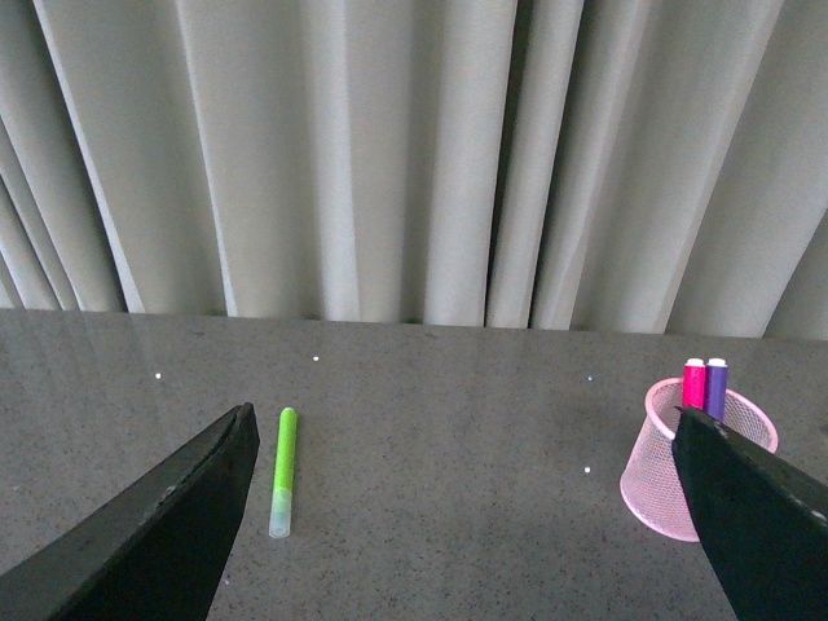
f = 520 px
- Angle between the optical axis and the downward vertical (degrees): 60°
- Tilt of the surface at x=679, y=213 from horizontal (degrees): 86°
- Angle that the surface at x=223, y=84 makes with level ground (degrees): 85°
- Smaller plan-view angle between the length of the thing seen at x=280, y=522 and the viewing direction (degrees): 9°
